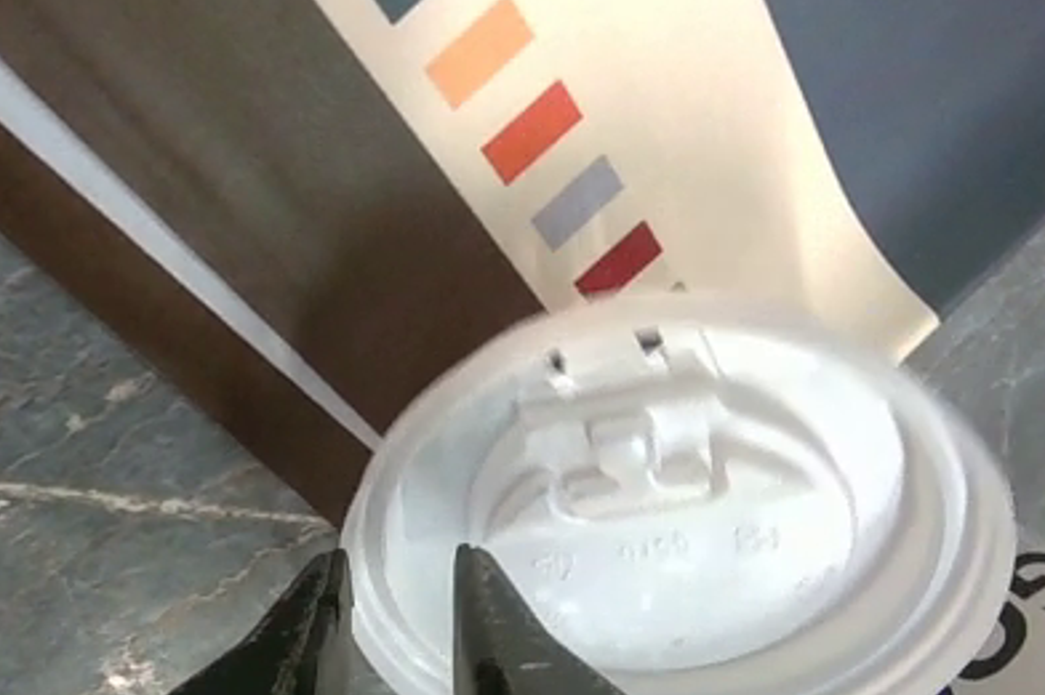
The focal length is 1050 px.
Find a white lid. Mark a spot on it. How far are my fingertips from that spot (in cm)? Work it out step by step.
Where the fingertips would meet: at (400, 576), depth: about 14.9 cm
White lid: at (731, 507), depth: about 14.3 cm
Ahead = object depth - fingertip depth = 14.3 - 14.9 = -0.6 cm
Right of the fingertips: about 4.5 cm
Down from the fingertips: about -1.0 cm
Distance = sqrt(ahead^2 + right^2 + down^2) = sqrt((-0.6)^2 + 4.5^2 + (-1.0)^2) = 4.6 cm
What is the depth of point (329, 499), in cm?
16.0
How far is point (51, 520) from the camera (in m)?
0.143
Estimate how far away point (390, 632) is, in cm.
15.2
